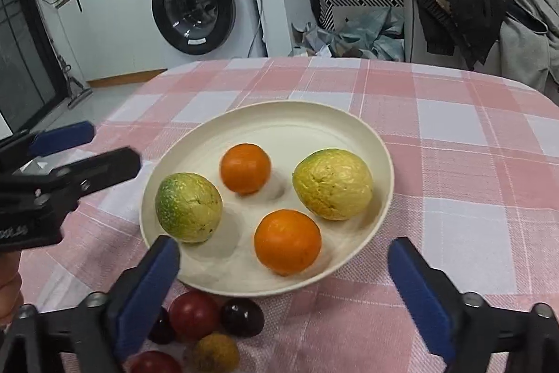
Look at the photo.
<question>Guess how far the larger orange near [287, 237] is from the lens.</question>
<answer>0.155 m.</answer>
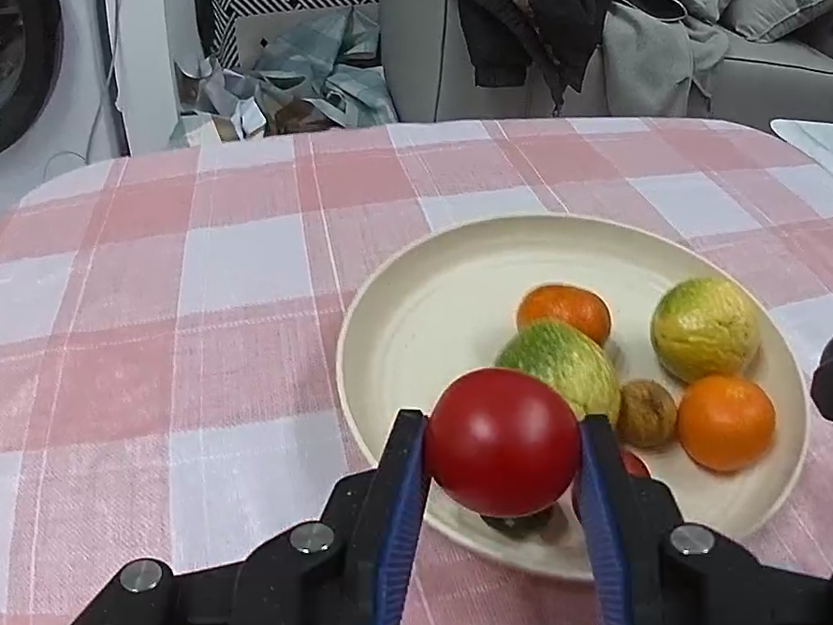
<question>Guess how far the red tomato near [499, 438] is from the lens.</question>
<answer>0.103 m.</answer>
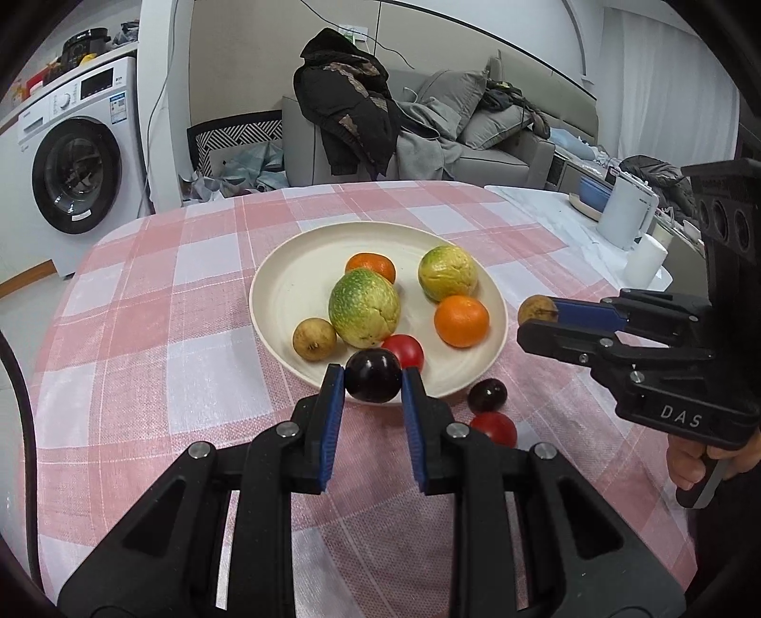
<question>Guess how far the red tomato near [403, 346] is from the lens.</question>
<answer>0.171 m.</answer>
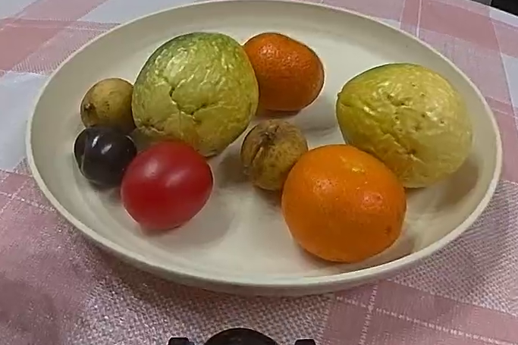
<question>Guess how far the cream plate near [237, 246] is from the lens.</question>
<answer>0.158 m.</answer>
